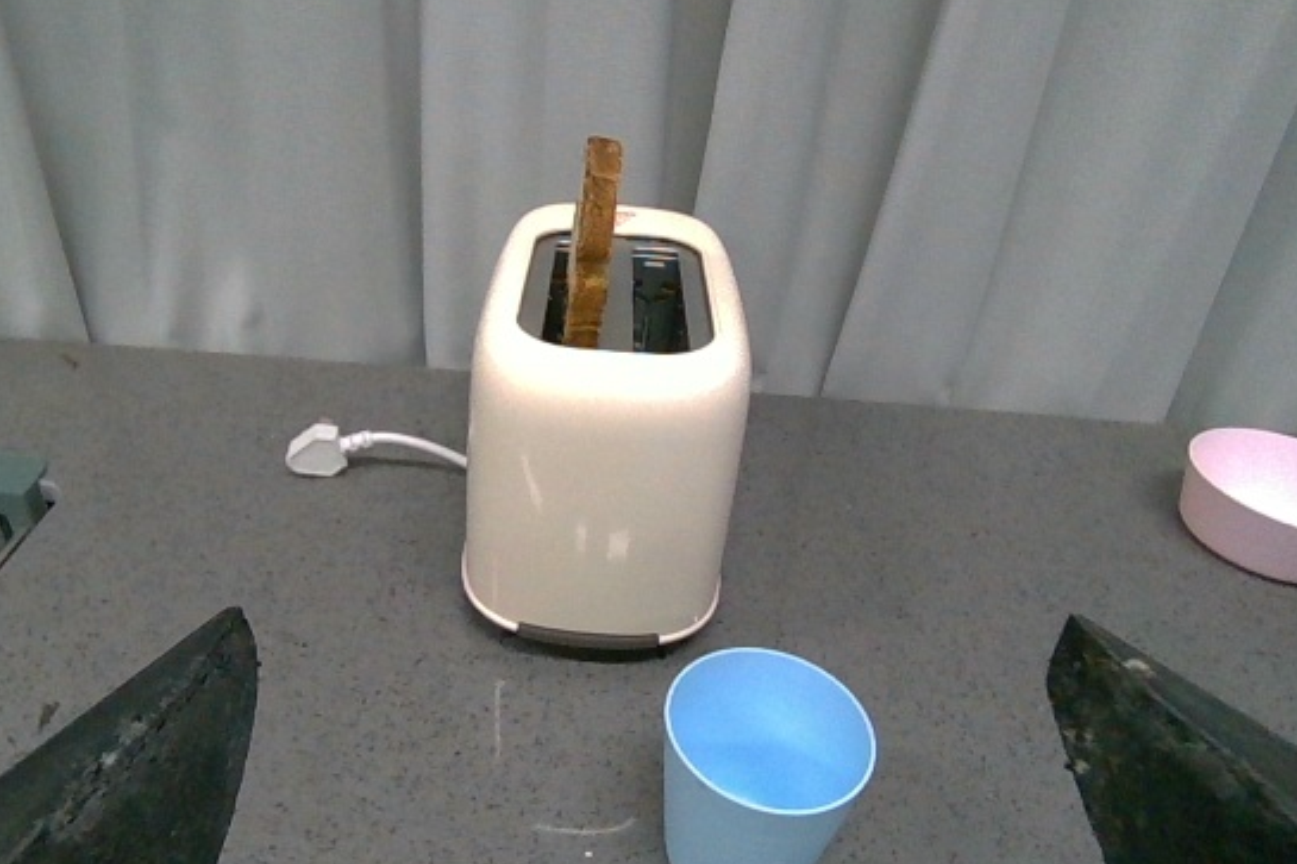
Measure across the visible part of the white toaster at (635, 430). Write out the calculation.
Physical size ≈ 12.3 cm
Endpoints: (469, 421), (740, 436)
Size in the image = √((740 − 469)² + (436 − 421)²) = 271 px
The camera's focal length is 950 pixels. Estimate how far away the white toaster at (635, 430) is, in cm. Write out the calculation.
Distance = focal length × physical size / size in the image = 950 × 12.3 / 271 = 43.1 cm
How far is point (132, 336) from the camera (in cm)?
75.8
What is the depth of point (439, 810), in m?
0.407
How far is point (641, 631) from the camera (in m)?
0.471
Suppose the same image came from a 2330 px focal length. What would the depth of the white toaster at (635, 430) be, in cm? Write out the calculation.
Distance = focal length × physical size / size in the image = 2330 × 12.3 / 271 = 105.8 cm
